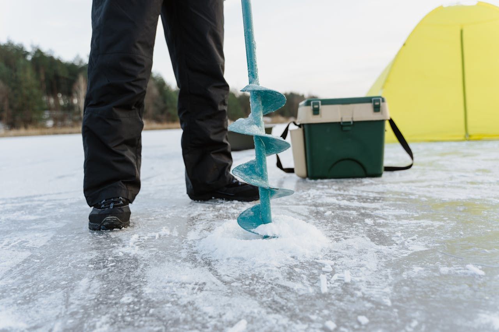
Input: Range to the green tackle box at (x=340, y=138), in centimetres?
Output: It's roughly 207.1 cm from the lens.
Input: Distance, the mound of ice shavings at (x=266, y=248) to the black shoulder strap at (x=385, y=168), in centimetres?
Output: About 117.4 cm.
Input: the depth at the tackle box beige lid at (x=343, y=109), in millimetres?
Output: I'd say 2051 mm.
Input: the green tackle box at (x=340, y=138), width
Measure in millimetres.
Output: The green tackle box at (x=340, y=138): about 415 mm.
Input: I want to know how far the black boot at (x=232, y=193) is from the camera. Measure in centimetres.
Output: About 171.9 cm.
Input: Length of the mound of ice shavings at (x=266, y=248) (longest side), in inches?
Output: Probably 12.2 in.
